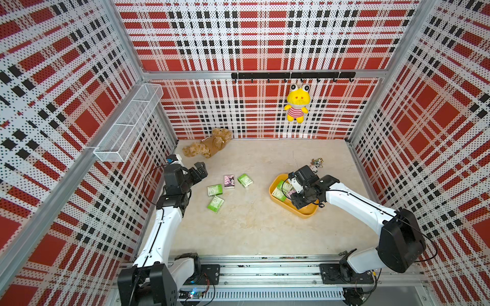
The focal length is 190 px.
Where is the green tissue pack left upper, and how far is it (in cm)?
(215, 190), 97.3 cm
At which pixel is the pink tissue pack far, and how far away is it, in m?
(229, 180), 1.012 m
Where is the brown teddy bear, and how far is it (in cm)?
(219, 137), 106.9 cm
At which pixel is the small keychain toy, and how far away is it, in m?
(319, 161), 1.105 m
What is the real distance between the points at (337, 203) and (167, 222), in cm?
49.2
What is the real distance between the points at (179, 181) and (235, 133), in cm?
70.0
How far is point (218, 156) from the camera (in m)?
1.15
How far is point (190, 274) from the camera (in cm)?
61.7
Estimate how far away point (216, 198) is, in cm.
94.8
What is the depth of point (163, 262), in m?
0.42
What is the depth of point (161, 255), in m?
0.43
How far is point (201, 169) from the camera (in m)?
0.74
